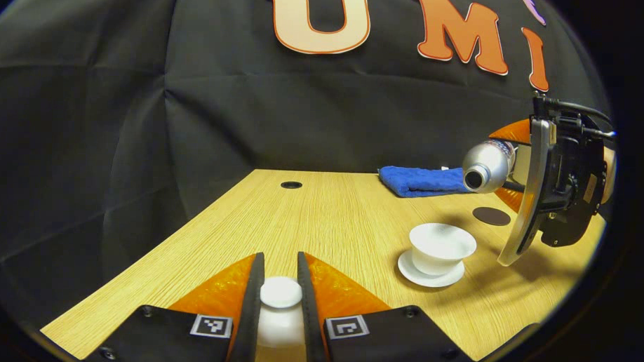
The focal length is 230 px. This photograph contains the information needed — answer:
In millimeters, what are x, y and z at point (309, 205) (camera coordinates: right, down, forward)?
(-25, 58, 456)

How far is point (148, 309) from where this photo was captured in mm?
54

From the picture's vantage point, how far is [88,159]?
0.903 ft

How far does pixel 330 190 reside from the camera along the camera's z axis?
55.5 cm

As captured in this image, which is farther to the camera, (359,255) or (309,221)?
(309,221)

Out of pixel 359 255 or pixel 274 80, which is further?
pixel 274 80

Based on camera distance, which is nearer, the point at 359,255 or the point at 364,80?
the point at 359,255

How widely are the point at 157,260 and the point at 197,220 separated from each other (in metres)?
0.129

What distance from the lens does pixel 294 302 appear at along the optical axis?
0.096 meters

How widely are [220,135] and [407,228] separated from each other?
562 mm

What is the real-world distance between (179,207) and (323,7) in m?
0.836

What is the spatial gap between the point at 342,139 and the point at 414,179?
0.241m

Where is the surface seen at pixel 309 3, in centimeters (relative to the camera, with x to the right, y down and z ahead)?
(0.1, -57.1, 45.4)

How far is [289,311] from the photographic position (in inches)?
3.63

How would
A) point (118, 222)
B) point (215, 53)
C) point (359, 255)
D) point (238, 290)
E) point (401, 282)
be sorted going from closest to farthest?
point (238, 290) → point (401, 282) → point (359, 255) → point (118, 222) → point (215, 53)

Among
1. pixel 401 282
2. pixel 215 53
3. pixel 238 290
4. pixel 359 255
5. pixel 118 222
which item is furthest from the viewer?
pixel 215 53

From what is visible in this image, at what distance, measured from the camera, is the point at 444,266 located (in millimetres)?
207

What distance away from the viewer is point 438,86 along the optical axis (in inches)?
21.38

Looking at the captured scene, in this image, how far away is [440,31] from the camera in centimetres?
45.0

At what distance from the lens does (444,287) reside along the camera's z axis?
8.19 inches

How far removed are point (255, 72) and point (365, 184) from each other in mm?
468

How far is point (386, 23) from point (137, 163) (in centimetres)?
81.1

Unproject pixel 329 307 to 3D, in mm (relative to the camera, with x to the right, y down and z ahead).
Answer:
(7, 66, 88)
